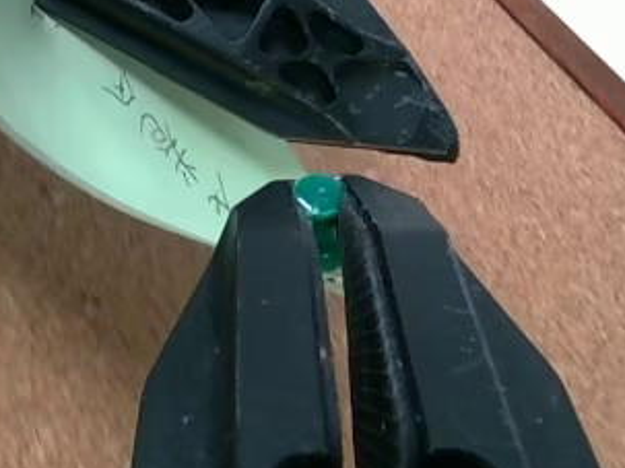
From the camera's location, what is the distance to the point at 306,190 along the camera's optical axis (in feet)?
0.329

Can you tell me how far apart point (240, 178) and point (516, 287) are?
11.0 cm

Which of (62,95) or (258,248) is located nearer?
(258,248)

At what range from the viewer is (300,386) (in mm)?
65

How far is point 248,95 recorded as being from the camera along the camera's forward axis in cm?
12.7

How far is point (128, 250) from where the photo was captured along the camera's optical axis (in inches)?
7.61

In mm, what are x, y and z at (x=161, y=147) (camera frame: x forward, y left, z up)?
(131, 25, 14)

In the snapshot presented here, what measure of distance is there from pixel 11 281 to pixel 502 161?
14.6 centimetres

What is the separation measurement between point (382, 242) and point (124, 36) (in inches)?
2.50

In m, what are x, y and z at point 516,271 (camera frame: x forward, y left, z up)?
(0.226, -0.054, -0.009)

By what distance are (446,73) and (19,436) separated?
0.566 feet

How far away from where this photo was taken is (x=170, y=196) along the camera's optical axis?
0.429ft

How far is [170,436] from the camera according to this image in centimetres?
6.4

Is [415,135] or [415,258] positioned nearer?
[415,258]

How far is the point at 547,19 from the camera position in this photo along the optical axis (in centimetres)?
30.0

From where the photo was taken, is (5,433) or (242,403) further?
(5,433)

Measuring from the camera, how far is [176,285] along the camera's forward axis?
0.192m
